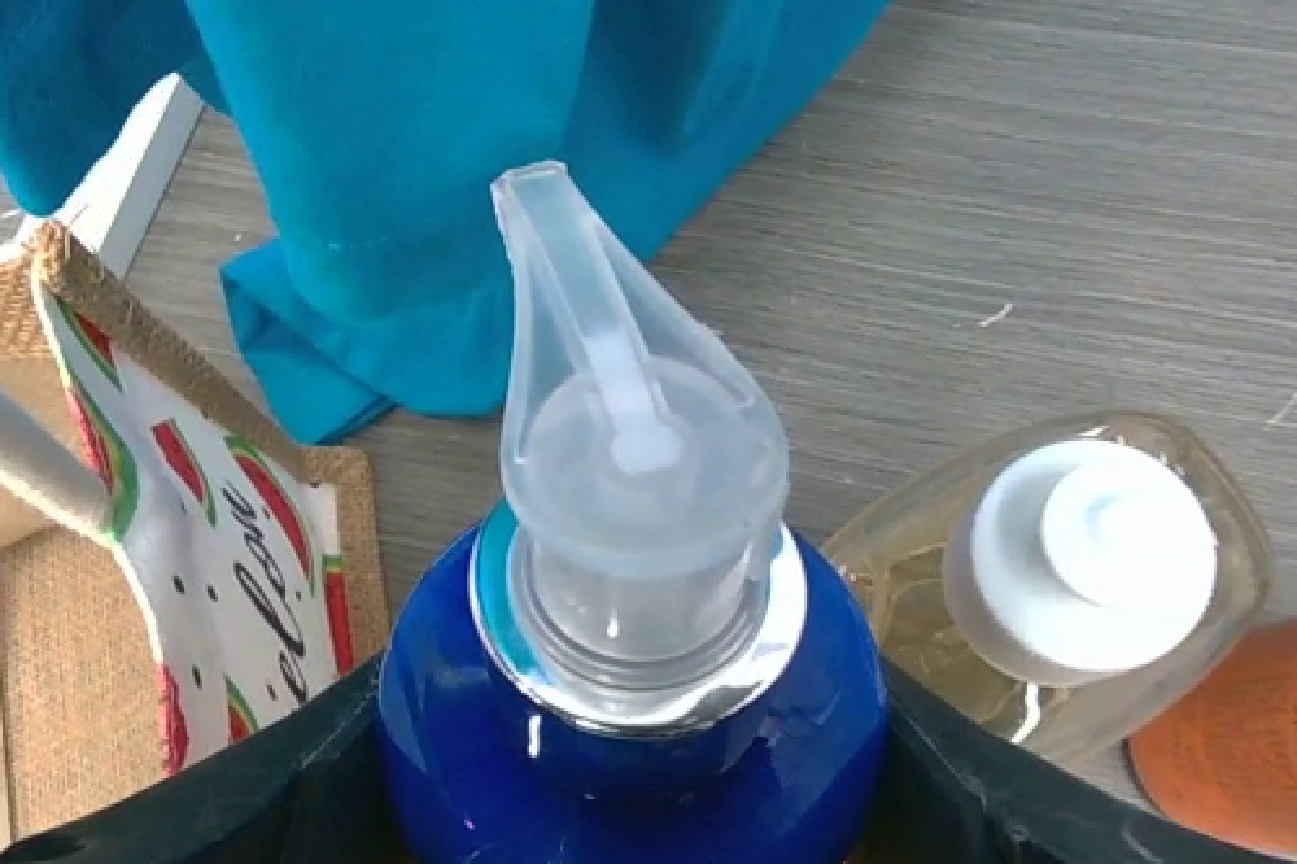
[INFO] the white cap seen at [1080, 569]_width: 32 millimeters
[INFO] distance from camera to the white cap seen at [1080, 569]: 122 millimeters
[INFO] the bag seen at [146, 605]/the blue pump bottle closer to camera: the blue pump bottle
